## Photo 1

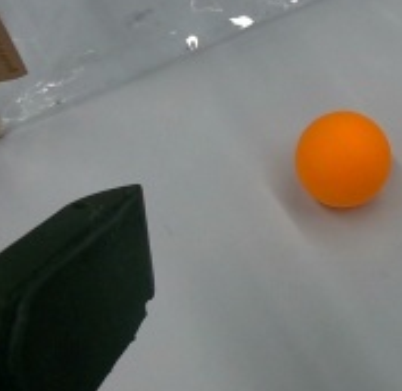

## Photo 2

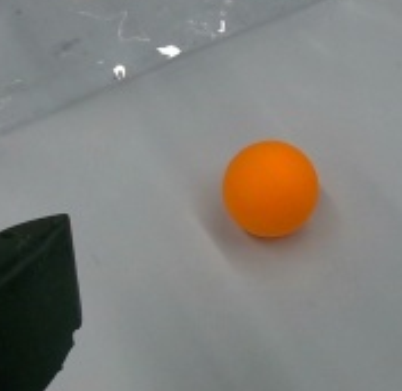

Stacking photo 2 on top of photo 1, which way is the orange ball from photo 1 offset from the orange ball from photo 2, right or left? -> right
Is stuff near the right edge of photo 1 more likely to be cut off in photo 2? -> no
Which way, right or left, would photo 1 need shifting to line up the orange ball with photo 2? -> left
